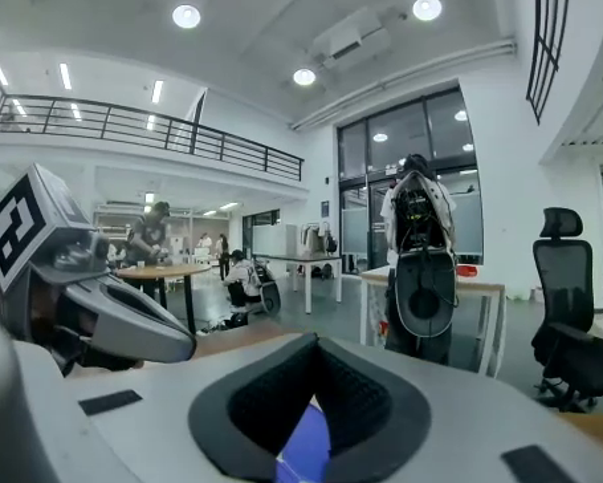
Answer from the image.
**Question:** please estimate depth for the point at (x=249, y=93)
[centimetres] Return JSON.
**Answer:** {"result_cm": 452.7}

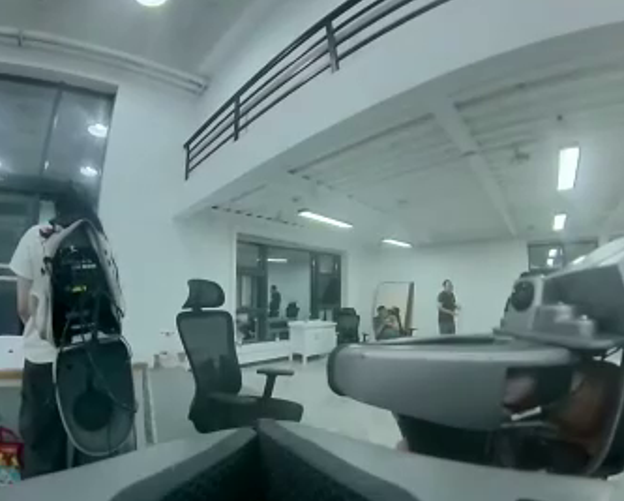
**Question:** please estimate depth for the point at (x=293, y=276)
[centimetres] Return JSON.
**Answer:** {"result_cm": 652.2}

